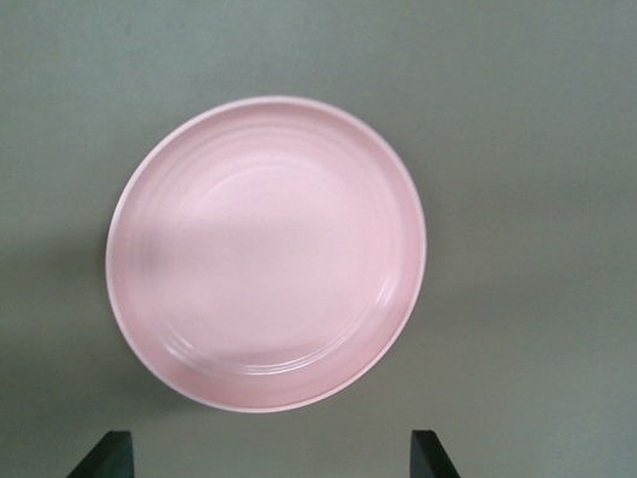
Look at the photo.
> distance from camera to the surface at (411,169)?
32.7 centimetres
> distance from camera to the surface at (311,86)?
29.4 centimetres
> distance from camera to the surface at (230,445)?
32.5 centimetres
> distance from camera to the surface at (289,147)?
29.4 centimetres
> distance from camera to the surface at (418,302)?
35.1 centimetres
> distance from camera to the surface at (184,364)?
29.3 centimetres
